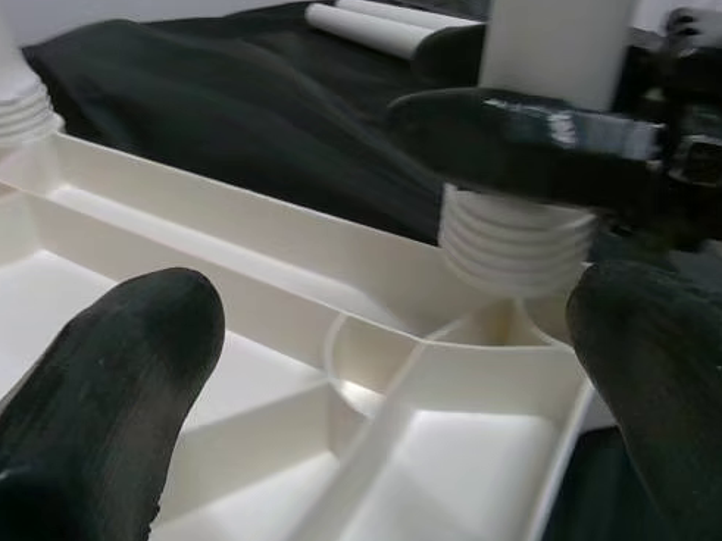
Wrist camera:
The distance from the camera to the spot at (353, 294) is 296 mm.
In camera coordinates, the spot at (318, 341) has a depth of 254 mm.
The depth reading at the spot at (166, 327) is 82 mm.
